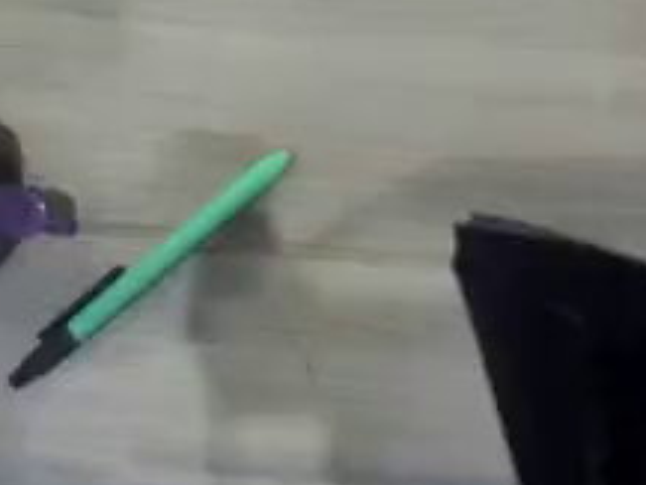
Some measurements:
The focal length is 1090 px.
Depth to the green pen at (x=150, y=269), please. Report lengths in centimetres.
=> 43.3 centimetres
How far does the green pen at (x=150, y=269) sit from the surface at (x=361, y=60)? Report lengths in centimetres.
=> 11.9 centimetres
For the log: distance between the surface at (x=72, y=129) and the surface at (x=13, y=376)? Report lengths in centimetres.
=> 10.4 centimetres
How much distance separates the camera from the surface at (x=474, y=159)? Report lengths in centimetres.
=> 43.9 centimetres
